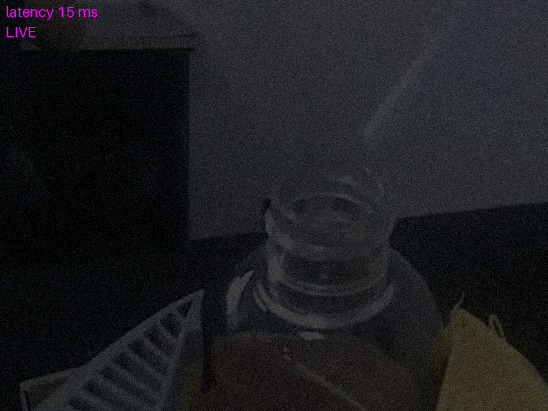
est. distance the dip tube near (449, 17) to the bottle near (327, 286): 108.4 centimetres.
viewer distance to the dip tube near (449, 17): 110.0 centimetres.
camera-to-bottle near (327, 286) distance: 11.0 centimetres.
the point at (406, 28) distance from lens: 120.5 centimetres.
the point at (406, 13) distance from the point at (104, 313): 94.8 centimetres.
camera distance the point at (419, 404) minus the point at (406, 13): -108.5 centimetres.
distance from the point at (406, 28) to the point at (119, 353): 118.5 centimetres.
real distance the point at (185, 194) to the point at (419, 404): 173.5 centimetres.
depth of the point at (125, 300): 44.3 centimetres.
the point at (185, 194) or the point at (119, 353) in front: The point at (119, 353).
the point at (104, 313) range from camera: 42.9 centimetres.
